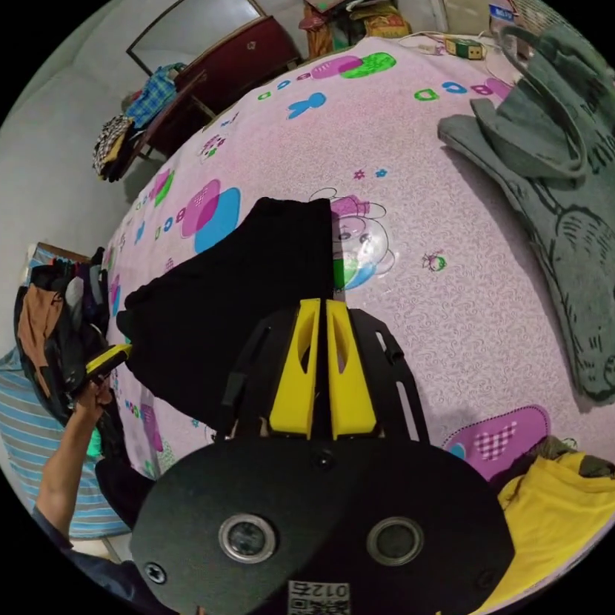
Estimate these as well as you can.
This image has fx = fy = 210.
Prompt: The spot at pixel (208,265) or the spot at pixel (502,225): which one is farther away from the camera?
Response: the spot at pixel (208,265)

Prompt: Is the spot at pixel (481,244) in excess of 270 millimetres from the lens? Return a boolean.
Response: false

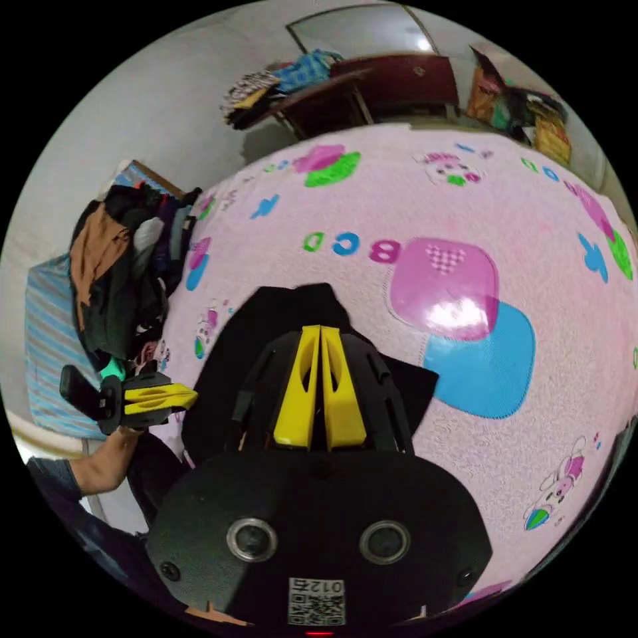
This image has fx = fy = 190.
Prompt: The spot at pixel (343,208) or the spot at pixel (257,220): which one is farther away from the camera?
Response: the spot at pixel (257,220)

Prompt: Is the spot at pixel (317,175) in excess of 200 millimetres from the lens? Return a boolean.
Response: true

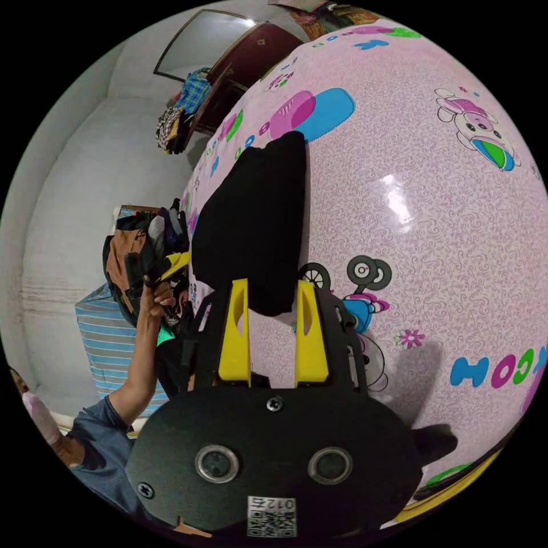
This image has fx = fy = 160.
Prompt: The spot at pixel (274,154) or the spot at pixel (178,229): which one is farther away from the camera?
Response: the spot at pixel (178,229)

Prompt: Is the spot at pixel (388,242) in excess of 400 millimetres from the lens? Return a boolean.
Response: false

